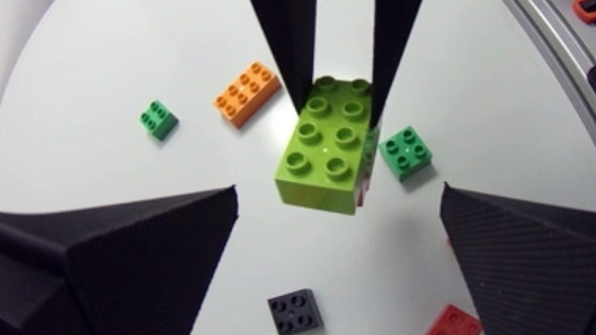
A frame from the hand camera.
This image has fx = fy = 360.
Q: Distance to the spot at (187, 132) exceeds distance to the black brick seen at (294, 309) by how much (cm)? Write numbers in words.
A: eleven centimetres
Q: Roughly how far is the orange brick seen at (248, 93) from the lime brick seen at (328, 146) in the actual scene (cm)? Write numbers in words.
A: twenty-one centimetres
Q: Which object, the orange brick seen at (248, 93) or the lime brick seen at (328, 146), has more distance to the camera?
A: the orange brick
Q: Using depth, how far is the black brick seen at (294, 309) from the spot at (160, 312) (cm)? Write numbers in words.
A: nineteen centimetres
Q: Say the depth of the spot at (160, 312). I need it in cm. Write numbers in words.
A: seven centimetres
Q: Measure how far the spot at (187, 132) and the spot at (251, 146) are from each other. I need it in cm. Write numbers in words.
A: eight centimetres
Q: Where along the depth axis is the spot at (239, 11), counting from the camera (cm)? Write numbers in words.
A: forty-one centimetres
